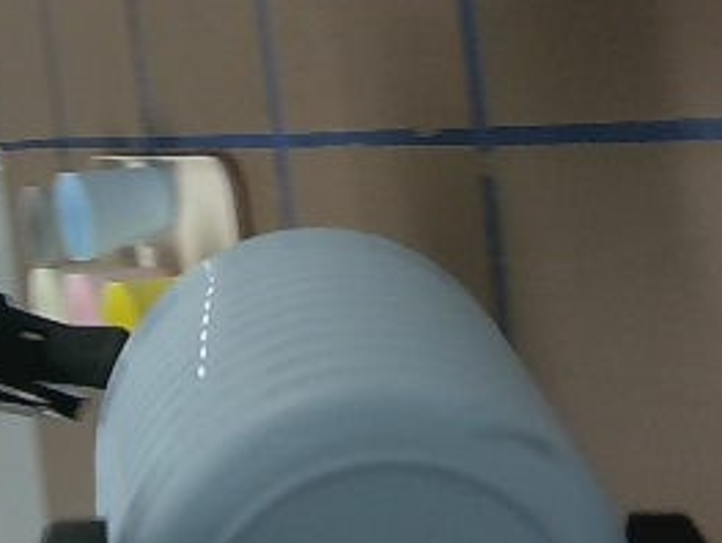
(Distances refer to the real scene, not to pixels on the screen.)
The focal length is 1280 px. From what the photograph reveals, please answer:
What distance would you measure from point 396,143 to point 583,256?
16.8cm

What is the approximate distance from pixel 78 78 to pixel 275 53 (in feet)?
1.358

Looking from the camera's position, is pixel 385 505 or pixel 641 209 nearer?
pixel 385 505

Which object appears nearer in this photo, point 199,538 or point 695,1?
point 199,538

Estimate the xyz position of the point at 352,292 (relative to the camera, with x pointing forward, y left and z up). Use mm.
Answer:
(171, 1, -3)

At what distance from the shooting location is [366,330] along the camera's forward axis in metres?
0.158

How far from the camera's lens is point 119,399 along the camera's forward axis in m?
0.181

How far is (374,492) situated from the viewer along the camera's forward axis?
0.138m

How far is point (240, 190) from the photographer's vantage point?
98.3 centimetres

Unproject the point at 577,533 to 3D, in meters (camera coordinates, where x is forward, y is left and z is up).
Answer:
(0.142, -0.023, -0.027)

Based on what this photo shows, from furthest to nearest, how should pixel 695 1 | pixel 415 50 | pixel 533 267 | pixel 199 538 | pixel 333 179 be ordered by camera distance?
pixel 333 179 → pixel 415 50 → pixel 533 267 → pixel 695 1 → pixel 199 538

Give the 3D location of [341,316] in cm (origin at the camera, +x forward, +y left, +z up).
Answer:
(16.3, 0.2, -0.6)

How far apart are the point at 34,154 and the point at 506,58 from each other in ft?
2.759

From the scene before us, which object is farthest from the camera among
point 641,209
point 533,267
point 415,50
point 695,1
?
point 415,50

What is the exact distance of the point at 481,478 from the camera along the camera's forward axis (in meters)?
0.139

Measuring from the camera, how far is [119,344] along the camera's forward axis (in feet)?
1.525

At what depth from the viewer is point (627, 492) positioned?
677mm

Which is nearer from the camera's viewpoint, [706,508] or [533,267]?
[706,508]

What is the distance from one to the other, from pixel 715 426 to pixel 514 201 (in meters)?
0.161

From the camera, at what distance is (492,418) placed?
14.2 centimetres

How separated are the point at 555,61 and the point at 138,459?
529 mm

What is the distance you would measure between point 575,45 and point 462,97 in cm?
9.9

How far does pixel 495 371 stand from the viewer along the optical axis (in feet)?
0.514
